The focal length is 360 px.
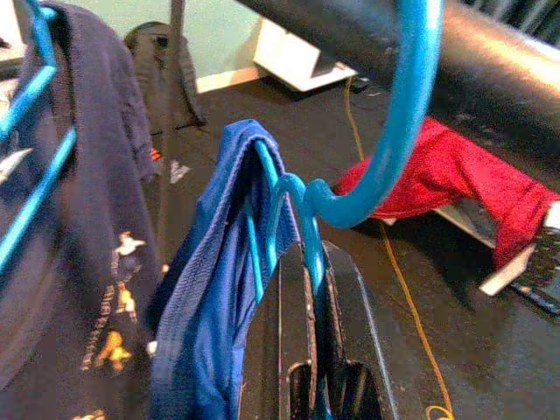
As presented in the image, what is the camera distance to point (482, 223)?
119.3 centimetres

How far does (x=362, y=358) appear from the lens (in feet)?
0.218

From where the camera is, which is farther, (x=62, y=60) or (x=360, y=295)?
(x=62, y=60)

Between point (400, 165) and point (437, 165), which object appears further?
point (437, 165)

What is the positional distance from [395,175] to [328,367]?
4.2cm

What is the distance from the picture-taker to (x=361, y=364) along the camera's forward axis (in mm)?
66

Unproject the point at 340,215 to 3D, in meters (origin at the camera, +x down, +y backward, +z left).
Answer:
(0.002, -0.077, -0.013)

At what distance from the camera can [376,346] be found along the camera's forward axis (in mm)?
70

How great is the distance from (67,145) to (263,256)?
0.561 ft

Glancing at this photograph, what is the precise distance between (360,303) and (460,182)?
106.9 cm

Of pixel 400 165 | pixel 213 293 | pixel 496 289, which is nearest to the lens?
pixel 400 165

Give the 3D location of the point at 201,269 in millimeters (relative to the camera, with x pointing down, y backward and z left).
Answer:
(29, -159, 35)

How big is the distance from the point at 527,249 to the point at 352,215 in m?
1.144

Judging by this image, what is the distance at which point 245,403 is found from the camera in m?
0.065

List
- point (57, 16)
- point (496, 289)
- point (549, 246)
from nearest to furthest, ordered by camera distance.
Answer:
point (57, 16), point (549, 246), point (496, 289)

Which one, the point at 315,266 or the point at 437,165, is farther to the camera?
the point at 437,165

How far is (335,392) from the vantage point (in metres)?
0.070

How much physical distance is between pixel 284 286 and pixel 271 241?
0.074 m

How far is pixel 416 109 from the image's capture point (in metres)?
0.063

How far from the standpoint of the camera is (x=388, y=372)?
0.065 metres

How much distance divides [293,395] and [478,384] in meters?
1.189

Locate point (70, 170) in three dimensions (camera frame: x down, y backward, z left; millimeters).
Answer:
(-25, -254, 150)

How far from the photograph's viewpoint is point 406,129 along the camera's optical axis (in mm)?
65
